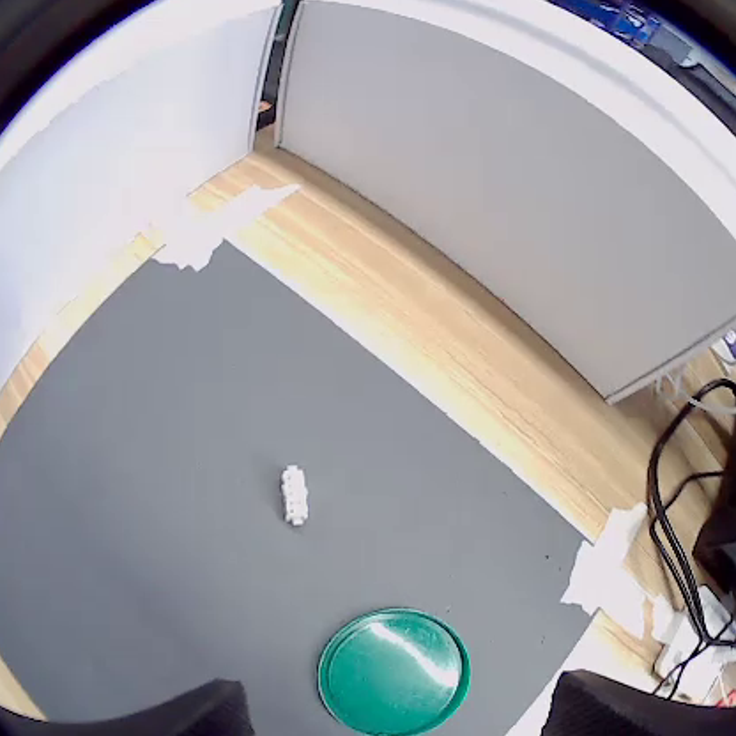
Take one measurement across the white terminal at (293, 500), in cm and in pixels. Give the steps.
Real size ≈ 3.2 cm
Endpoints: (293, 466), (293, 526)
Apparent size = 526 - 466 = 60 px
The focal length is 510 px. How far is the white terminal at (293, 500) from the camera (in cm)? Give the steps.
Distance from the camera = focal length · real size / apparent size = 510 · 3.2 / 60 = 27.2 cm
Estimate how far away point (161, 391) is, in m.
0.269
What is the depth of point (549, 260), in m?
0.277
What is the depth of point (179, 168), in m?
0.279
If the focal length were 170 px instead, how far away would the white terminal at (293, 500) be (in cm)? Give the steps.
Distance from the camera = focal length · real size / apparent size = 170 · 3.2 / 60 = 9.1 cm
